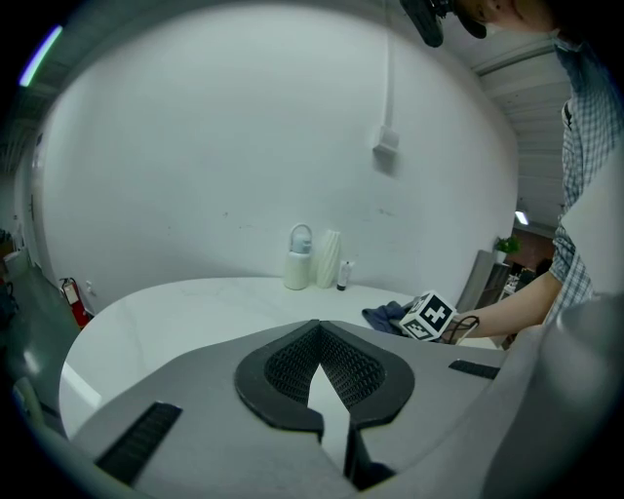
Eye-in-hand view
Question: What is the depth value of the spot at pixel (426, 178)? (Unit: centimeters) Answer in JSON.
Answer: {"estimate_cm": 53.2}

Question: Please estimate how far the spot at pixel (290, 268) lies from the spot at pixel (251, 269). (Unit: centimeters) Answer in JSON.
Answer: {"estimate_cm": 16.5}

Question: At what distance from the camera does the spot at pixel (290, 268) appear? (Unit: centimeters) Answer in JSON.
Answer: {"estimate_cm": 47.4}

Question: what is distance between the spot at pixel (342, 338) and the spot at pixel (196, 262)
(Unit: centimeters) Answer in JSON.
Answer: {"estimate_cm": 61.9}

